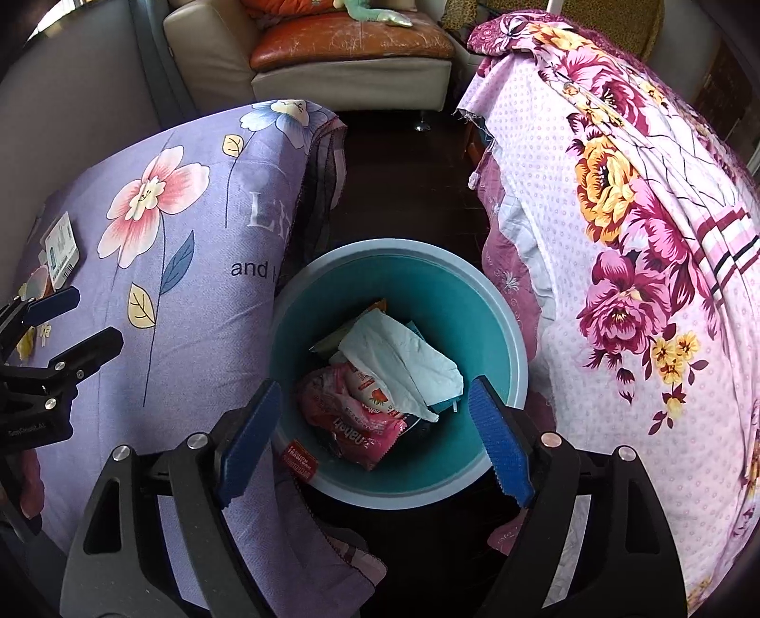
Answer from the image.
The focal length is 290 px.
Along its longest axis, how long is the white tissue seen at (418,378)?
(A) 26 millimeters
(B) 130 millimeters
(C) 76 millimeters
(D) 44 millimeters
(B) 130 millimeters
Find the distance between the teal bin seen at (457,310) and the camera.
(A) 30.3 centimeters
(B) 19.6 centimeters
(A) 30.3 centimeters
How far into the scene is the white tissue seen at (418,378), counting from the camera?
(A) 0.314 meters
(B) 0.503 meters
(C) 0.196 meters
(A) 0.314 meters
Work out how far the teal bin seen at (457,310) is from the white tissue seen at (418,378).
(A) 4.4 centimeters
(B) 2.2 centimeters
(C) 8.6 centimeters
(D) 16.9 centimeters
(C) 8.6 centimeters
